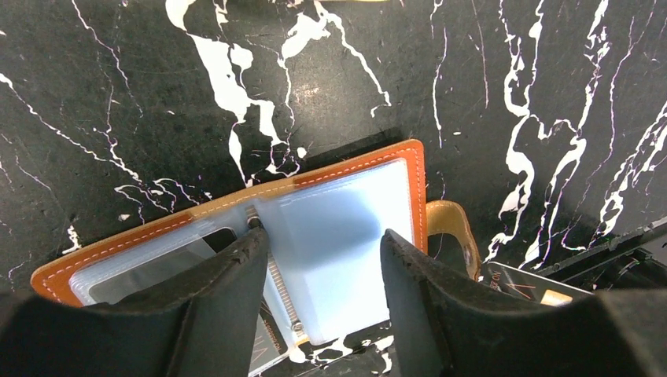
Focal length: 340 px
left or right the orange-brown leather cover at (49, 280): Left.
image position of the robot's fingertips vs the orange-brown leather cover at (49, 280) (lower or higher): Higher.
